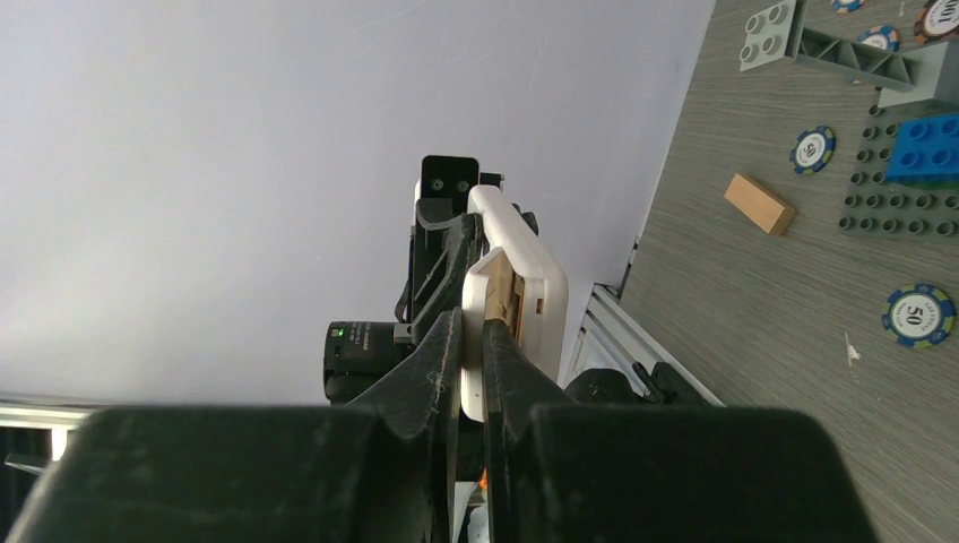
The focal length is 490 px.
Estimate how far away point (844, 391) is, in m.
0.342
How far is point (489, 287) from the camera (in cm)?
14.1
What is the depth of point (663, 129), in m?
0.676
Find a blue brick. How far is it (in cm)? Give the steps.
Pixel: (924, 163)
Endpoints: (922, 118), (922, 182)
Apparent span = 182 - 118 = 64 px
Physical span ≈ 3.5 cm
Depth = focal length * physical span / apparent span = 490 * 3.5 / 64 = 26.8 cm
